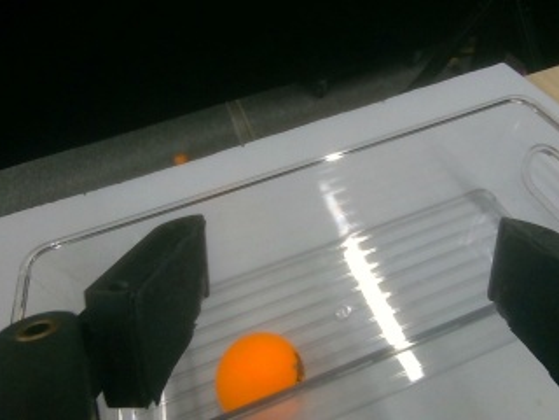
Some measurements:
> Determine the additional camera distance of point (161, 27) over the ball at (259, 370). Answer in meters. Reply in plain English.
Close to 0.778 m.
> please estimate depth for point (446, 105)
Answer in meters. Reply in plain English.
Looks like 0.307 m.
> Tell which is farther away: point (556, 56) or point (498, 382). Reply in plain English.
Point (556, 56) sits farther back.
> Check whether the distance from the camera to point (77, 237) is below 0.32 m. (Y/N)
Y.
> camera to point (458, 322) distance pls
Answer in meters. Reply in plain English.
The depth is 0.124 m.
> From where this photo was taken, how far away is point (257, 32)? Answer in meters. Reply in plain English.
It's about 1.032 m away.
> Tell me the distance between point (161, 27) and the ball at (259, 370). Answer in meters. Reply in plain English.
About 0.966 m.
> I'm wondering how far point (77, 237) is from point (556, 56). Answer in meters. Reply in plain English.
1.405 m or so.
